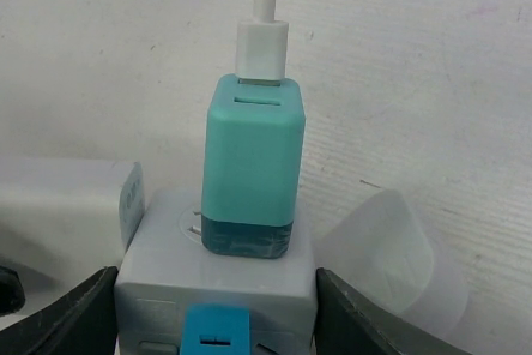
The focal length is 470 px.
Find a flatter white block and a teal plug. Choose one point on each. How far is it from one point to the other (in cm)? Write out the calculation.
Flatter white block: pixel (169, 274), depth ≈ 13.4 cm
Teal plug: pixel (254, 132), depth ≈ 11.9 cm
Gap across the image ≈ 4.4 cm
Depth gap = 13.4 - 11.9 = 1.5 cm
Straight-line distance = sqrt(gap across the image^2 + depth gap^2) = sqrt(4.4^2 + 1.5^2) = 4.6 cm
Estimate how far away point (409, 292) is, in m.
0.179
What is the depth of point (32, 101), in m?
0.336
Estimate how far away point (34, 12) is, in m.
0.352
